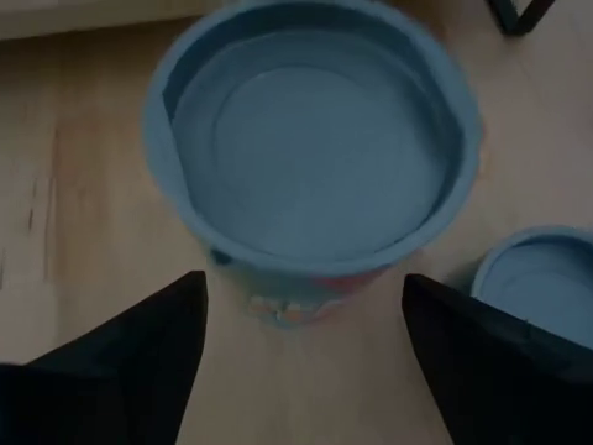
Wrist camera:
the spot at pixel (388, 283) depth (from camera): 15.4 centimetres.
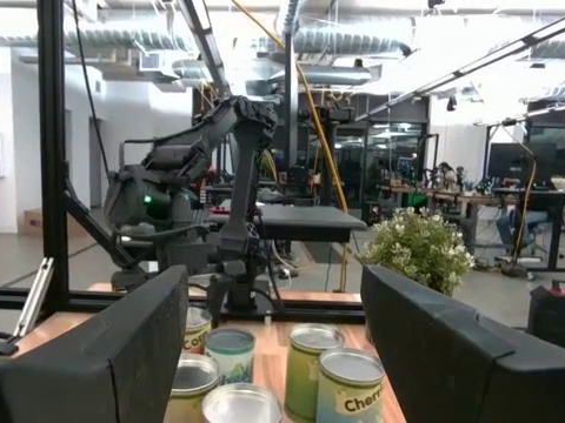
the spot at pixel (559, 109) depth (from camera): 490.8 centimetres.
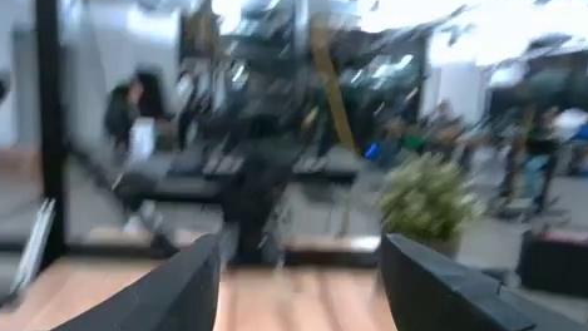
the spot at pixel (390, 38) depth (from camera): 443.9 centimetres.
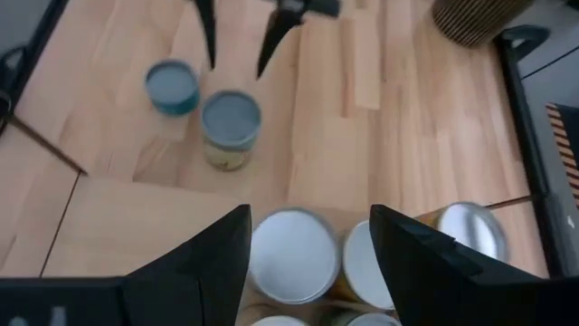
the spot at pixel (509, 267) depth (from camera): 6.1 centimetres.
